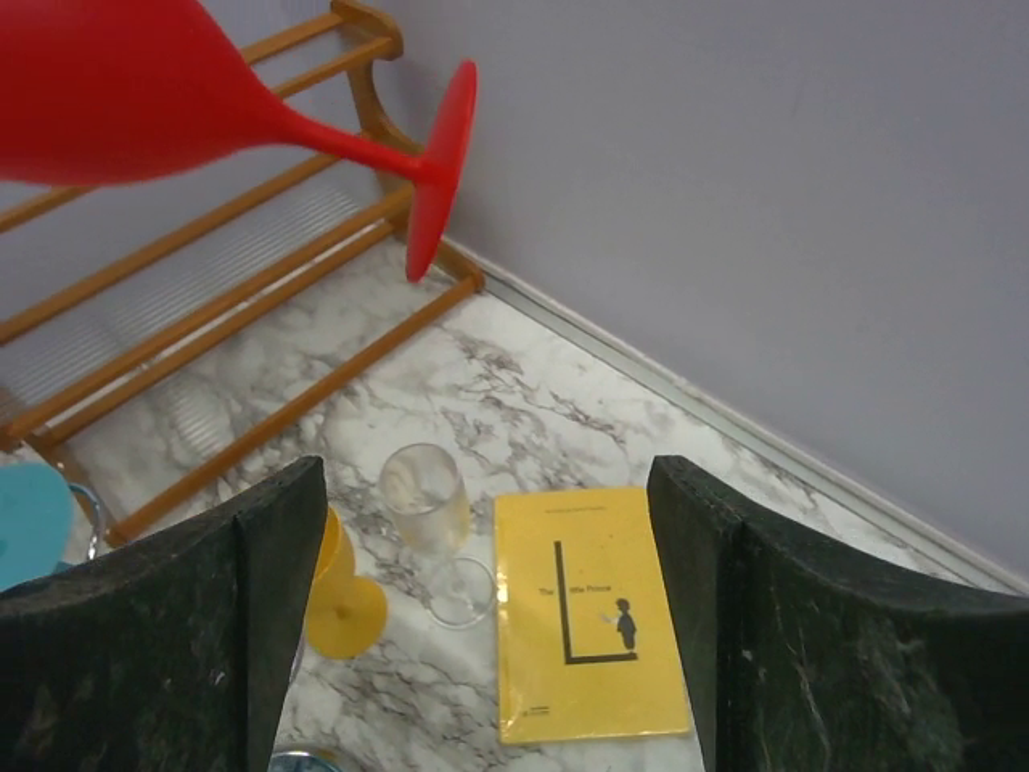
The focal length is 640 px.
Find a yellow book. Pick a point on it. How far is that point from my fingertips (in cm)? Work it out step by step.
Where the fingertips would meet: pixel (488, 466), depth ≈ 14.9 cm
Yellow book: pixel (587, 655), depth ≈ 52.4 cm
Forward = object depth − fingertip depth = 52.4 − 14.9 = 37.5 cm
Right of the fingertips ≈ 6.5 cm
Down from the fingertips ≈ 20.3 cm
Total distance = √(forward² + right² + down²) = √(37.5² + 6.5² + 20.3²) = 43.1 cm
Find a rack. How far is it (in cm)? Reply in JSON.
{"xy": [373, 24], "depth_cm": 61.7}
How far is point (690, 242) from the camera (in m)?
0.588
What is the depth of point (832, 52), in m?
0.404
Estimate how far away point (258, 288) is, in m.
0.612
